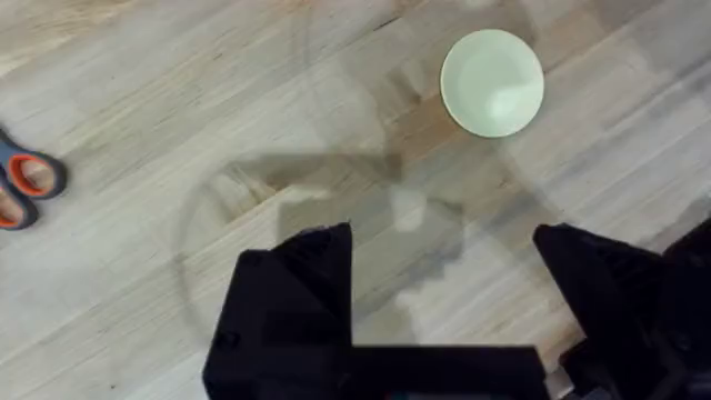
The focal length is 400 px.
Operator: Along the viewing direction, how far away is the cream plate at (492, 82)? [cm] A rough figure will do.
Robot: 43
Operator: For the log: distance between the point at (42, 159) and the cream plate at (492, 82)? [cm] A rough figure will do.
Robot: 45
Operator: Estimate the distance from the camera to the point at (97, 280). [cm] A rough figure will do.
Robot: 39
